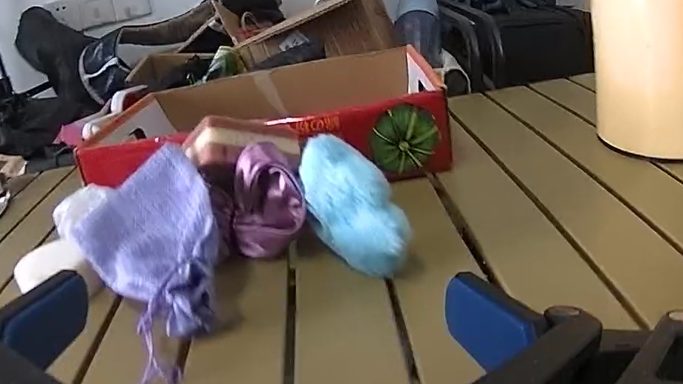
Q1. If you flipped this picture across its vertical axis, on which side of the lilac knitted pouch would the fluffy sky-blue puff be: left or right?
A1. Left.

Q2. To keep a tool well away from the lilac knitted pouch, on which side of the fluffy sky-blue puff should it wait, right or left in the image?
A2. Right.

